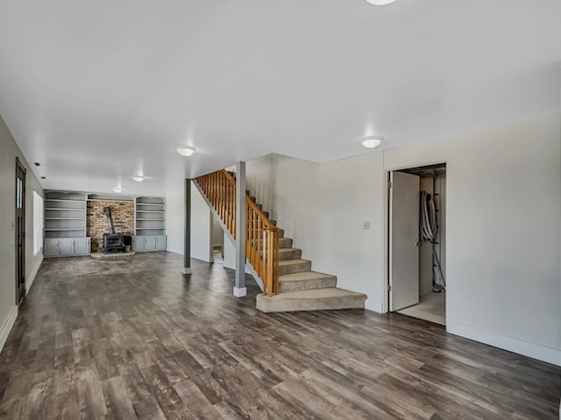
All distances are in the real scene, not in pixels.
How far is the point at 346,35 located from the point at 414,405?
8.12 ft

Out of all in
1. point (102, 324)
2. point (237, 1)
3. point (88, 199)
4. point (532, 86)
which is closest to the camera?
point (237, 1)

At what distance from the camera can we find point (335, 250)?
15.8 ft

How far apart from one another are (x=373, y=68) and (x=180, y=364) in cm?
288

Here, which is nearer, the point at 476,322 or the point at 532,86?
the point at 532,86

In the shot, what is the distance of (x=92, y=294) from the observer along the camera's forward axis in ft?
16.4

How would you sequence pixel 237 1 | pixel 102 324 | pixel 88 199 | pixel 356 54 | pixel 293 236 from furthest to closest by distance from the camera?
pixel 88 199, pixel 293 236, pixel 102 324, pixel 356 54, pixel 237 1

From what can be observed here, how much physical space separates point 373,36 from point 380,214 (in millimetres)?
2925

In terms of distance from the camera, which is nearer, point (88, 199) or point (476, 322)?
point (476, 322)

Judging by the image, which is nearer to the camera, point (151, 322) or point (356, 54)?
point (356, 54)

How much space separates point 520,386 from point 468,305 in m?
1.02

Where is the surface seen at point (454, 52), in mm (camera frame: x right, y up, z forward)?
(1031, 935, 1740)

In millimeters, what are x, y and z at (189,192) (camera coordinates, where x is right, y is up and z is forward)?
(-2242, 424, 6981)

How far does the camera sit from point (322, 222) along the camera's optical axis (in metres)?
5.05

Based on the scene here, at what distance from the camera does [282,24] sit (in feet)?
4.82

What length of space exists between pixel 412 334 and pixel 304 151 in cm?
270

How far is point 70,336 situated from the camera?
318cm

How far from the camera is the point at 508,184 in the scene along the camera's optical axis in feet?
9.97

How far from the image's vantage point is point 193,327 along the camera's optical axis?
3.49 m

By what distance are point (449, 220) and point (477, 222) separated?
0.29 metres

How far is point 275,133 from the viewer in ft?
10.9

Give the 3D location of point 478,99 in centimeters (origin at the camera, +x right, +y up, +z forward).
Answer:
(163, 92, 242)

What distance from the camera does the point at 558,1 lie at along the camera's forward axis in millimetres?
1361
